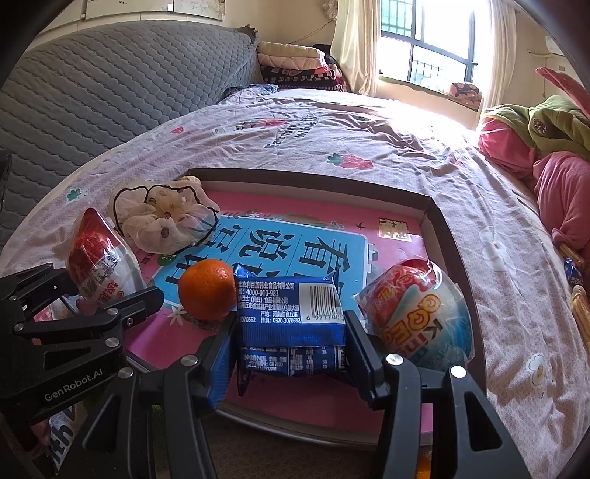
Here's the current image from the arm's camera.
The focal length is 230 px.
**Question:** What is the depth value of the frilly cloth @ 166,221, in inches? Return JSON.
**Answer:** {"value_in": 6.6}

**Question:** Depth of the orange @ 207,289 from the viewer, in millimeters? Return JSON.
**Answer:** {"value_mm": 123}

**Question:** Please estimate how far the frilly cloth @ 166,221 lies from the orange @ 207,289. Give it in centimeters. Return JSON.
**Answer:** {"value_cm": 8.8}

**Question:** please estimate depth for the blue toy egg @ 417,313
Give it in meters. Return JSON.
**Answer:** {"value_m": 0.089}

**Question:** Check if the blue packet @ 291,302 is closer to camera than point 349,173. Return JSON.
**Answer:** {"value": true}

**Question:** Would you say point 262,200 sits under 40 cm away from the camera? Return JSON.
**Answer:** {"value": true}

